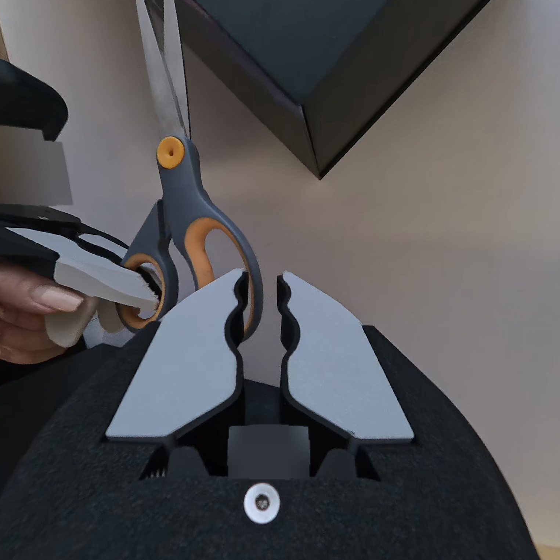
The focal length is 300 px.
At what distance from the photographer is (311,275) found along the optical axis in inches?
15.13

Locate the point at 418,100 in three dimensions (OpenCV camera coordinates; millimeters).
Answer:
(150, -194, 342)

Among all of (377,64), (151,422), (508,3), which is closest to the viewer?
(151,422)

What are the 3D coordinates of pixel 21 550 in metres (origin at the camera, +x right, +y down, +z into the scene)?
(-0.040, 0.042, 0.041)

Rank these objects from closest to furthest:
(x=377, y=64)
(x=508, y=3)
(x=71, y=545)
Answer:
(x=71, y=545), (x=377, y=64), (x=508, y=3)

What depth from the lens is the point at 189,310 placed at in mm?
99

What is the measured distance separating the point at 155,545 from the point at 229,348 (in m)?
0.05

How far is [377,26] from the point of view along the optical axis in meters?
0.16

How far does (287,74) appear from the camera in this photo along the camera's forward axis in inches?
6.30

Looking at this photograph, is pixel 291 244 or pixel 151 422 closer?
pixel 151 422

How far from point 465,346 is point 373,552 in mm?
383

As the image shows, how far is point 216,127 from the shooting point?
38.2 centimetres

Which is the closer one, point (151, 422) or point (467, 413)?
point (151, 422)

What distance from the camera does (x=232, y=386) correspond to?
7.2 centimetres

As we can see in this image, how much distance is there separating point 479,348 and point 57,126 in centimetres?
46.0

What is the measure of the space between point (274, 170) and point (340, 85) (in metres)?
0.20

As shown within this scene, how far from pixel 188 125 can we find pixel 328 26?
84 mm

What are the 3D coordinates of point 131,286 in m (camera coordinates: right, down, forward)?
(-0.086, 0.005, 0.166)

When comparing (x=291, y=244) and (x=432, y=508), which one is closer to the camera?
(x=432, y=508)

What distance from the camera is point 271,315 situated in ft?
1.31

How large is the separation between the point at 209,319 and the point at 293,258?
0.30 meters

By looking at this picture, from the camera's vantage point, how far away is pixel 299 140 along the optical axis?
24.7cm

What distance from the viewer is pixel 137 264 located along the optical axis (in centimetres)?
17.7
